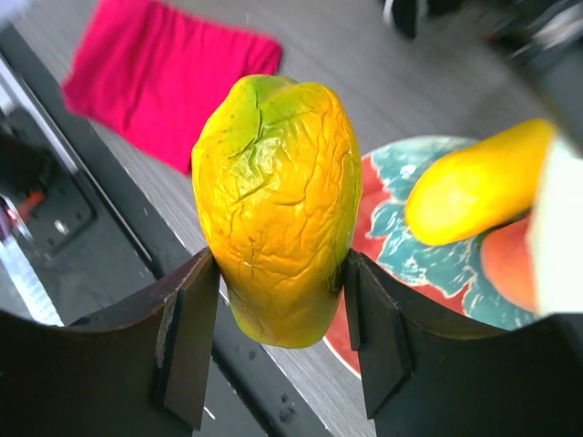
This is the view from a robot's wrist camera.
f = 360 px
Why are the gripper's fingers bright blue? They aren't blue; they're black.
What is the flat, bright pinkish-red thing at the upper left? A folded cloth
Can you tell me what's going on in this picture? A black gripper holds a wrinkled yellow-orange fruit, possibly a mango, above a grey surface with a patterned plate of fruit and a bright pinkish-red cloth.
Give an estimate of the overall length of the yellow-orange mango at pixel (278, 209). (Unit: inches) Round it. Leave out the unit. 4
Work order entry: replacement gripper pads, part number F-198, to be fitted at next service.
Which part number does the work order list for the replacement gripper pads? The work order lists part number F-198.
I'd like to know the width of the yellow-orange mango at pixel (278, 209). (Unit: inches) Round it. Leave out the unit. 2
